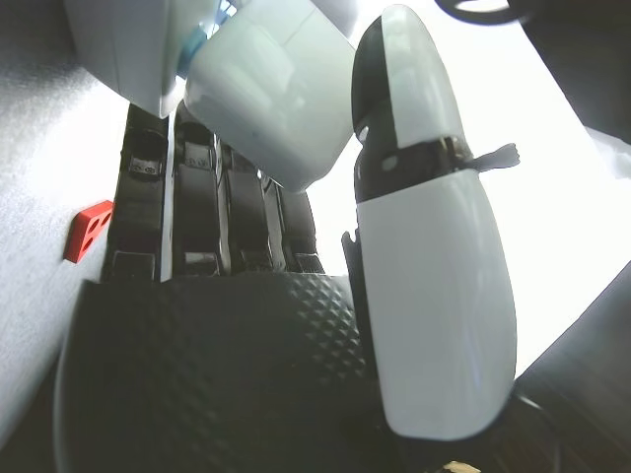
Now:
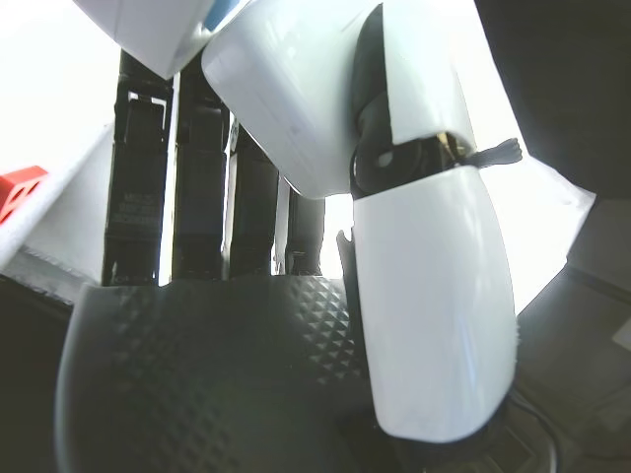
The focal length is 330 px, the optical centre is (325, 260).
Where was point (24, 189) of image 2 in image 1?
[98, 220]
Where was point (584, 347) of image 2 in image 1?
out of view
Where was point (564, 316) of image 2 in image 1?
out of view
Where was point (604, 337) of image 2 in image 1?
out of view
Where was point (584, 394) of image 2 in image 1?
out of view
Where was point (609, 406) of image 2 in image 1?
out of view
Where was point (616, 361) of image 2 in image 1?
out of view
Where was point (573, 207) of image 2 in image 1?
out of view
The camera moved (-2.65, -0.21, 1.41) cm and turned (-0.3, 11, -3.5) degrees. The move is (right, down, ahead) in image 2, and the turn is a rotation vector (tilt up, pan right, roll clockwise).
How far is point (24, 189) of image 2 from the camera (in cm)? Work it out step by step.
Same point in image 1: (98, 220)
Lens distortion: too large to triangulate
Estimated depth ≈ 19.8 cm
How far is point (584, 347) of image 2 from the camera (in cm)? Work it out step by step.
Same point in image 1: out of view, so can't triangulate
Estimated depth ≈ 165.0 cm
